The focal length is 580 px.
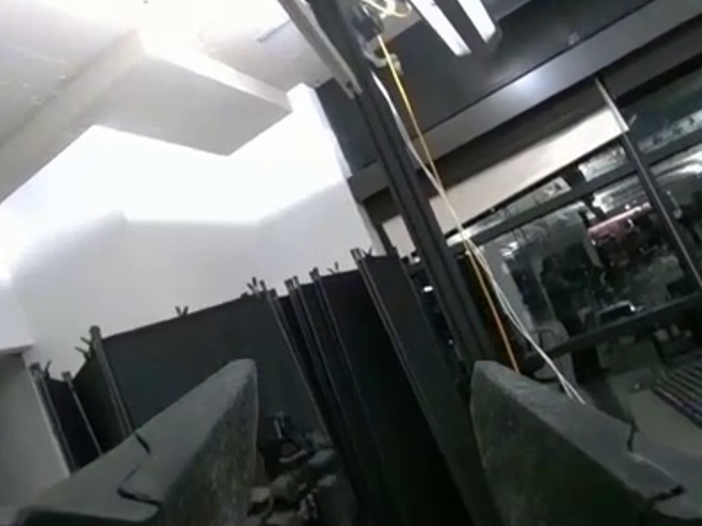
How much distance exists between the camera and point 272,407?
2555mm

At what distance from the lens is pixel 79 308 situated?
3130 mm

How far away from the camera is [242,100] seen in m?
3.47

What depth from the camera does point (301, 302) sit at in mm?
2914

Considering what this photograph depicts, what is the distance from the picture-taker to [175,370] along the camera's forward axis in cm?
235.9

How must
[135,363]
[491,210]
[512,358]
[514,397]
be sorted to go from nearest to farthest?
[514,397] → [135,363] → [512,358] → [491,210]

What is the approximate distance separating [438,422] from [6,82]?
8.693ft

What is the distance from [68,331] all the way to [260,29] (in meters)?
2.02

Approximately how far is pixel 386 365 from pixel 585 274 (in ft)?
4.81

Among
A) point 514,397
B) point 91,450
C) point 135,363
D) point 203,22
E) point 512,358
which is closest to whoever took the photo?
point 514,397

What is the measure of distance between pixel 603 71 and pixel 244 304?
95.05 inches

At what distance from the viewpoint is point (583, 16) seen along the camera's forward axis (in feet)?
11.01

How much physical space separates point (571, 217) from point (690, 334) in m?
0.95

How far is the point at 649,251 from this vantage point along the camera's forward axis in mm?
3496

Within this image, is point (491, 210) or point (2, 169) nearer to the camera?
point (2, 169)

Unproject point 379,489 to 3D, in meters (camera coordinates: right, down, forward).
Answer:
(0.133, 1.087, 2.725)

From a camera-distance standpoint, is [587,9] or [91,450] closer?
[91,450]

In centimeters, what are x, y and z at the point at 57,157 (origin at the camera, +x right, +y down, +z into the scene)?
(-168.8, -60.8, 321.7)

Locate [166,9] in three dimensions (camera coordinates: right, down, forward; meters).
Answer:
(-0.902, -1.230, 2.773)

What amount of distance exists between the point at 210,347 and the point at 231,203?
1316 mm

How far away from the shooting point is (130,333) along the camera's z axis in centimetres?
231.5

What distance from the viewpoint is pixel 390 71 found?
365.8 centimetres

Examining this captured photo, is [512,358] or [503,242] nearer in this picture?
[512,358]
